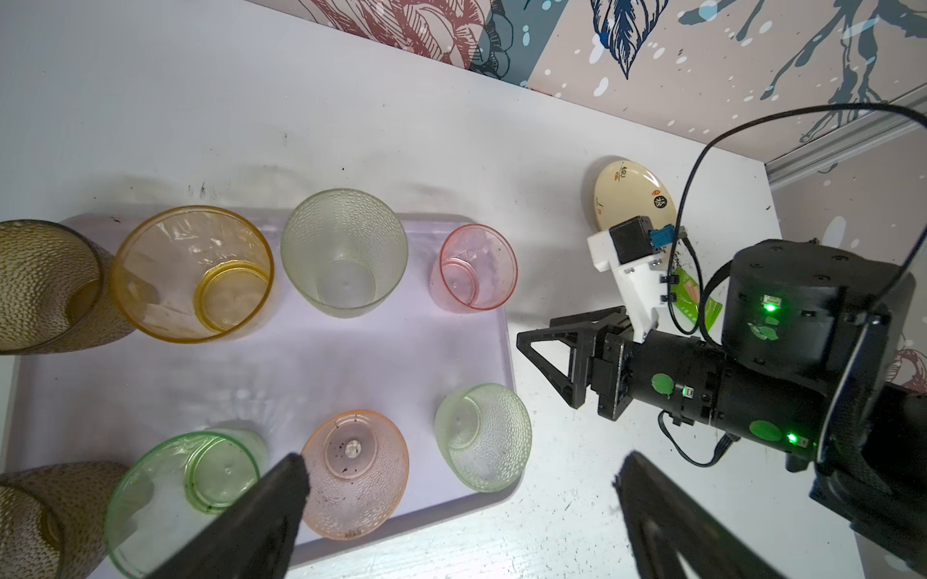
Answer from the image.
Counting only the direction the gripper points, the tray at (352,361) is ahead of the jaw tips by 182 mm.
The arm's lateral step to align the jaws with the tray at (352,361) is 100 mm to the left.
